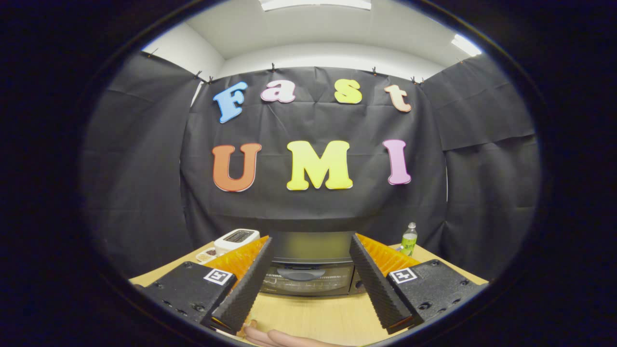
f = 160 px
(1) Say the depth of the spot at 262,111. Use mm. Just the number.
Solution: 900
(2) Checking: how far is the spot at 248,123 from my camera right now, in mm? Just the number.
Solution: 886
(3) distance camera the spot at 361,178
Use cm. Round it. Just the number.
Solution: 83
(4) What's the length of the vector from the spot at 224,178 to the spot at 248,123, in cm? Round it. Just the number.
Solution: 43
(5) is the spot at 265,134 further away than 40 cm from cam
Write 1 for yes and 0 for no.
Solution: 1
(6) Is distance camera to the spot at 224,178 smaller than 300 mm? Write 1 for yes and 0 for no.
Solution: 0
